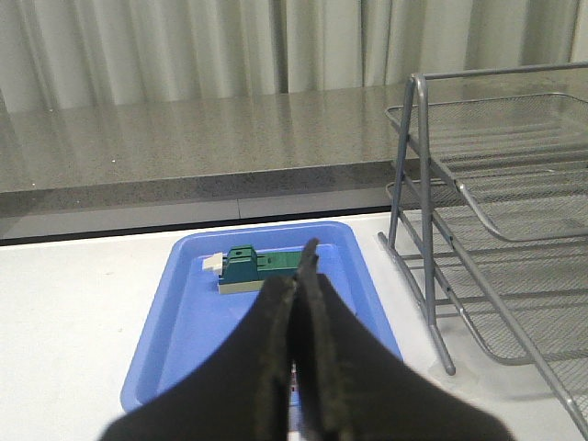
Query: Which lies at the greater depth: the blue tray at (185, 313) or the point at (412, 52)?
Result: the point at (412, 52)
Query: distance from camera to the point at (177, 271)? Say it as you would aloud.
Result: five hundred ninety millimetres
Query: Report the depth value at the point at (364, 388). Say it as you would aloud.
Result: sixty-three millimetres
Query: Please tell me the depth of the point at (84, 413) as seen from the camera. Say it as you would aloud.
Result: four hundred twenty-seven millimetres
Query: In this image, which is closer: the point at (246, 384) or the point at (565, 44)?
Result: the point at (246, 384)
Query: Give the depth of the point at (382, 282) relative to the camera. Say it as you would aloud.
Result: five hundred seventy-eight millimetres
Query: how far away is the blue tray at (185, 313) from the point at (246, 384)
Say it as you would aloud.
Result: five hundred three millimetres
